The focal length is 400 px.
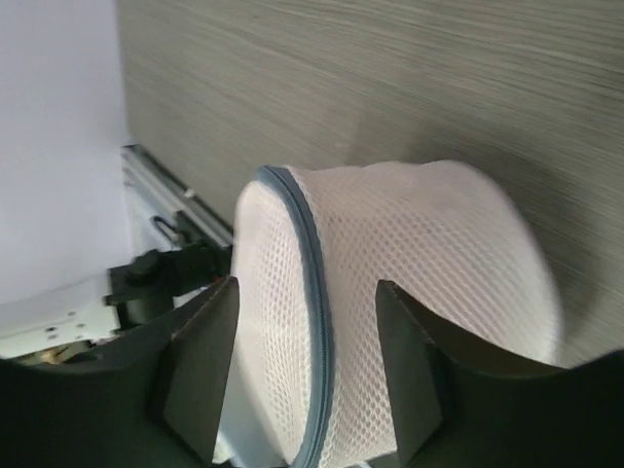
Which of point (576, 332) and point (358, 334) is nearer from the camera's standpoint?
point (358, 334)

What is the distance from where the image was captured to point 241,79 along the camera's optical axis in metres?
0.414

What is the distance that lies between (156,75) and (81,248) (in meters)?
0.406

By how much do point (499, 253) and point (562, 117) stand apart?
83 millimetres

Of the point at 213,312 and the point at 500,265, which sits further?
the point at 500,265

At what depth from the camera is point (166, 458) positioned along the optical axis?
74 millimetres

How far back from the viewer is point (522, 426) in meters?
0.045

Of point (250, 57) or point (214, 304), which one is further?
point (250, 57)

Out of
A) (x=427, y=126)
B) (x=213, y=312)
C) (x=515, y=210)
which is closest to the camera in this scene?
(x=213, y=312)

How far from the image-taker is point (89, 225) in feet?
2.498

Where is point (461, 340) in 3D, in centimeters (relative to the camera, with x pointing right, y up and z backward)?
(3.2, -2.3, -8.5)

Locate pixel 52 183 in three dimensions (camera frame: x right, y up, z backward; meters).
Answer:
(-0.436, 0.085, -0.672)

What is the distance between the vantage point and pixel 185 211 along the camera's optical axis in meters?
0.605

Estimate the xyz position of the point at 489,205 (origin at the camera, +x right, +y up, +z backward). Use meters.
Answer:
(0.099, 0.016, -0.224)

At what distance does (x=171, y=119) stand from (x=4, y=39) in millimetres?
235

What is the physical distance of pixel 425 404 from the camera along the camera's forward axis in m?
0.071

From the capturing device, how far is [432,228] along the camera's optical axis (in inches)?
7.63

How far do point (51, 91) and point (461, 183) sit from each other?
627 mm

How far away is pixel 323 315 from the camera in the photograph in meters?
0.171

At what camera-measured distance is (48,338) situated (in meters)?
0.447

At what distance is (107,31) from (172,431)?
0.691 m

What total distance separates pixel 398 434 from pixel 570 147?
0.198 metres

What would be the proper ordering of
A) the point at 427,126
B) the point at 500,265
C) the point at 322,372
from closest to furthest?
the point at 322,372, the point at 500,265, the point at 427,126
